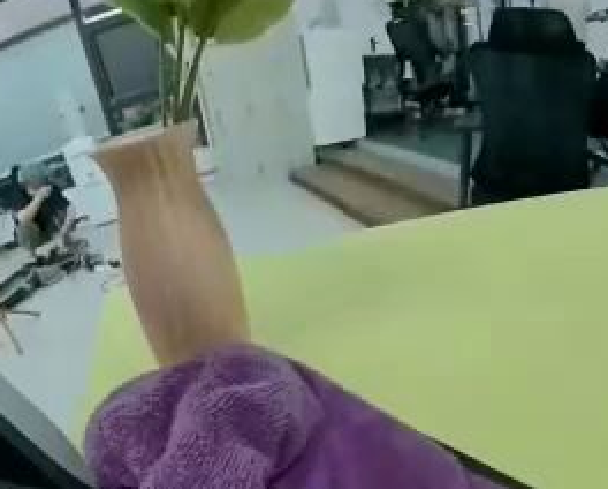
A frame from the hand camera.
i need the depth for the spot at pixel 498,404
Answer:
6.9 in.
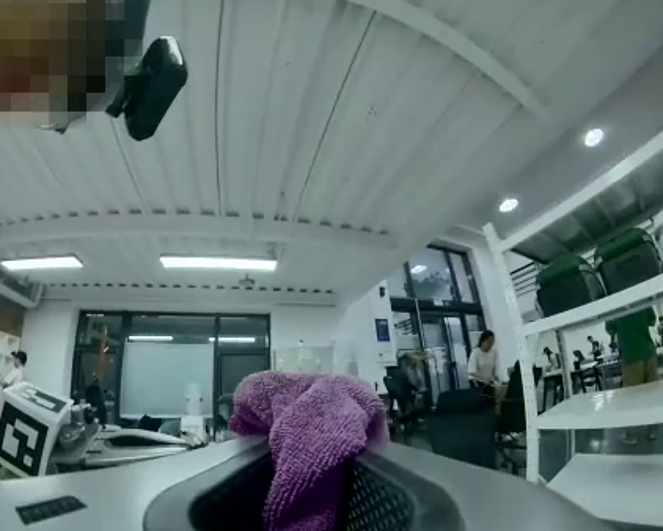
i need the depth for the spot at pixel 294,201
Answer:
88.1 in.
